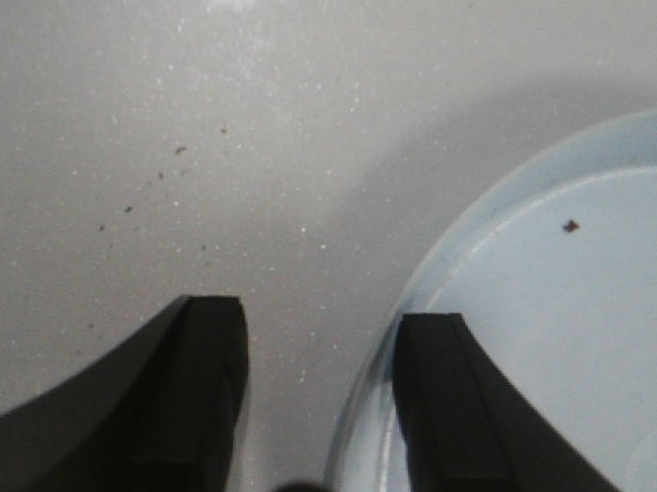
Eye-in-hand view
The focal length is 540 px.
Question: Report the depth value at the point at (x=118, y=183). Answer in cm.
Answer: 13.0 centimetres.

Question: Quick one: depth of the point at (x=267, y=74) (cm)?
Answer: 13.7 centimetres.

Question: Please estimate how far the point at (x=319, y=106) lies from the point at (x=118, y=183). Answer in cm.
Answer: 5.3 centimetres.

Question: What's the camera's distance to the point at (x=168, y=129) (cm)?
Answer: 13.3 centimetres.

